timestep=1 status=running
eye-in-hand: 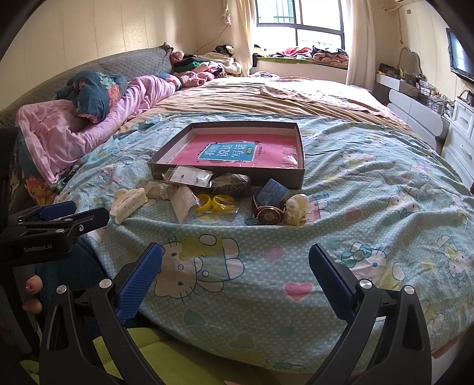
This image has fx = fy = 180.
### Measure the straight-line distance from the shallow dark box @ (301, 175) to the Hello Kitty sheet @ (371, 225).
Approximately 5.4 in.

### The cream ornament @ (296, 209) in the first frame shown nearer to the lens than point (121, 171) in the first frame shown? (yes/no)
yes

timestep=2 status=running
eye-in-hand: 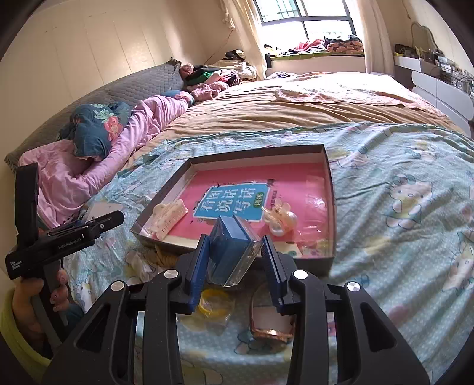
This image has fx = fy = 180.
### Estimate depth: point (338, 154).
About 12.3 in from the camera.

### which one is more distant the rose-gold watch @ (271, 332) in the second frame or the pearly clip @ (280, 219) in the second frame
The pearly clip is deeper.

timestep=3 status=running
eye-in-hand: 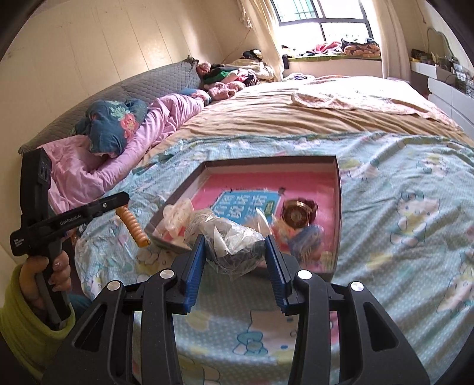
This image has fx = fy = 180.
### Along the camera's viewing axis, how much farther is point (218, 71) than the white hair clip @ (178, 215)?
About 58.5 in.

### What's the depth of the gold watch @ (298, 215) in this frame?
It's roughly 8.3 in from the lens.

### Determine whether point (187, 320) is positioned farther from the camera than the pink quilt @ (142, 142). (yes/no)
no

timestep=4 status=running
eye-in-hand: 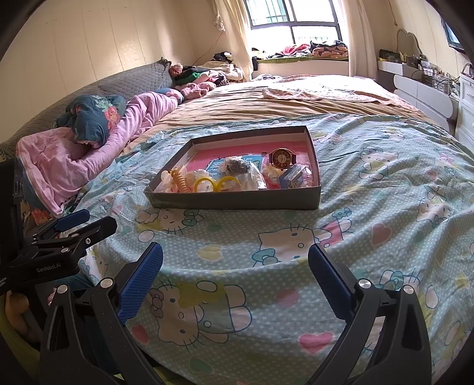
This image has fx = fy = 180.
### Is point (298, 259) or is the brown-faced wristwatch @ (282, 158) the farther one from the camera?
The brown-faced wristwatch @ (282, 158) is deeper.

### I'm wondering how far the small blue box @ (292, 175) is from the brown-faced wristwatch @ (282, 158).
Estimated: 1.5 in.

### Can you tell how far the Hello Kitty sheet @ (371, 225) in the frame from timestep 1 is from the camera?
Its depth is about 8.3 in.

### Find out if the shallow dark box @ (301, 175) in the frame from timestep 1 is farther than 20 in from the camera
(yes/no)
no

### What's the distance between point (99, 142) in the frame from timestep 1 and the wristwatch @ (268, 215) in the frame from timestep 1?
~29.8 in

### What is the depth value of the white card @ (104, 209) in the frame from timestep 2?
8.0 in or so.

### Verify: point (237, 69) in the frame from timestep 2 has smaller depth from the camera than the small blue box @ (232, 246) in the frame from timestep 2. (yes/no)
no

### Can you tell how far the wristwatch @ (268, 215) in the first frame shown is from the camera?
Its depth is about 9.4 in.

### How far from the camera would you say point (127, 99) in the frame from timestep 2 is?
52.1 in or so.

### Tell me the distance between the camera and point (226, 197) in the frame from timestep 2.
That's 12.4 in.

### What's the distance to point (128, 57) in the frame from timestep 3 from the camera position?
Around 50.4 in.

